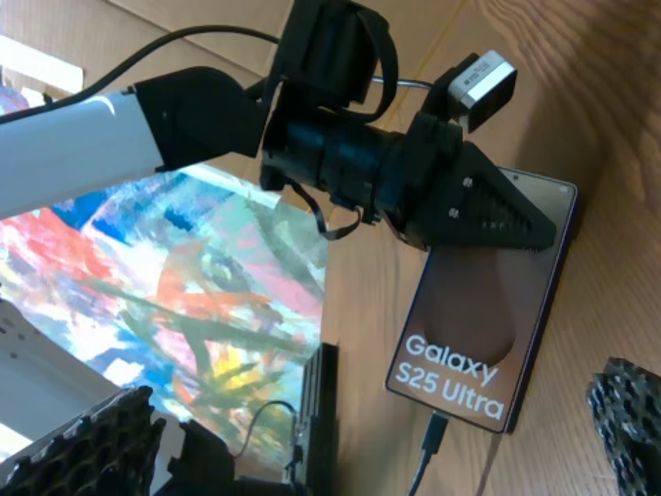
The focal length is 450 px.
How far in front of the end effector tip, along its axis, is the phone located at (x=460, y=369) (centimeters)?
Looks like 14.6 cm.
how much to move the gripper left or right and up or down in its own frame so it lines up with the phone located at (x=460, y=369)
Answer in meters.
Move 0.063 m right and 0.111 m down.
